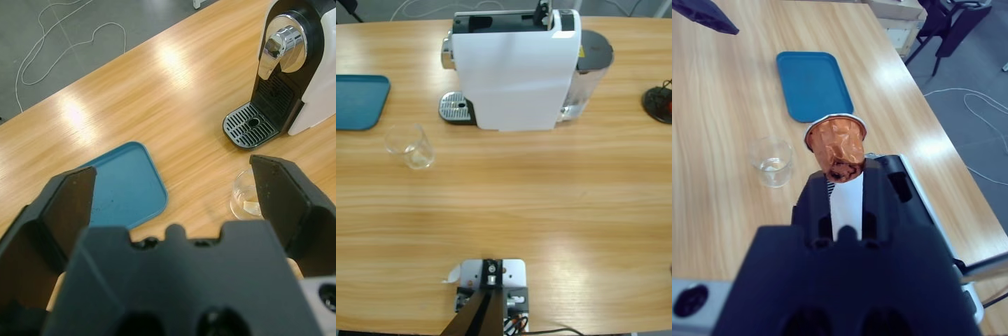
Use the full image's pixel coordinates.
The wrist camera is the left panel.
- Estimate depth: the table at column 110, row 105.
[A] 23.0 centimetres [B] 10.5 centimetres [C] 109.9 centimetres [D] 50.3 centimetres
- D
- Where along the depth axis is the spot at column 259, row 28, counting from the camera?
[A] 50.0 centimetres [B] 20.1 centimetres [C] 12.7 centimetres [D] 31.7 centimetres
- A
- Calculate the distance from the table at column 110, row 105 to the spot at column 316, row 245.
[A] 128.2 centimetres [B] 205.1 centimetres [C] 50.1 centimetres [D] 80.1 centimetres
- C
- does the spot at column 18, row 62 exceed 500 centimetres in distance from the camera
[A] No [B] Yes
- A
